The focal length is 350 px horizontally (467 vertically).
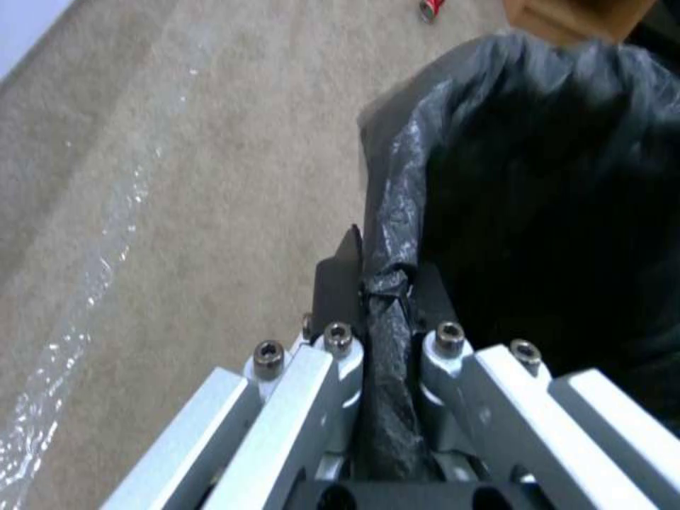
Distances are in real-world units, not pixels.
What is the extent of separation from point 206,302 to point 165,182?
18.1 centimetres

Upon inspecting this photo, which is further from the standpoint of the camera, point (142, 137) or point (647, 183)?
point (142, 137)

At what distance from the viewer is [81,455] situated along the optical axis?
39.9 centimetres

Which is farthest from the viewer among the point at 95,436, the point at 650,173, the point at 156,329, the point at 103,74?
the point at 103,74

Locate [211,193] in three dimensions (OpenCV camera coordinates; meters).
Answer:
(-0.222, -0.079, 0.589)

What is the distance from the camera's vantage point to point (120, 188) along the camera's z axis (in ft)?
1.781

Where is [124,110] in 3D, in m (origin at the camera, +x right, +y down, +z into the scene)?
(-0.382, -0.190, 0.602)

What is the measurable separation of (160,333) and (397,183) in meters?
0.462

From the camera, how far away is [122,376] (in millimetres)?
443

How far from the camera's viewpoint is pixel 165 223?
54.3 centimetres

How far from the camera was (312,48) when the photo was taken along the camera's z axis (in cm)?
82.9

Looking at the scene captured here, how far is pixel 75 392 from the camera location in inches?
16.57

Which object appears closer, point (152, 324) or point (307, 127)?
point (152, 324)

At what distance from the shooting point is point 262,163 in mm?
646

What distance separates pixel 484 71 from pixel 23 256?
0.590 m

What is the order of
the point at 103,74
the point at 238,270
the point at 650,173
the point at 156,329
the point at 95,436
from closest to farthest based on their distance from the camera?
the point at 650,173 < the point at 95,436 < the point at 156,329 < the point at 238,270 < the point at 103,74

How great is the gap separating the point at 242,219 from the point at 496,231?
470mm

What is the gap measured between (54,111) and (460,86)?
0.684 metres

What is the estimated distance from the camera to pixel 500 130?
6.08 inches

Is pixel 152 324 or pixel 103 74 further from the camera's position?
pixel 103 74

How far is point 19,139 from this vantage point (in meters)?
0.525

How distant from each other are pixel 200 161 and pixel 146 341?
0.832 feet

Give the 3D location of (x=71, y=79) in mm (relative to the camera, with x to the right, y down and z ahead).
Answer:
(-471, -229, 595)
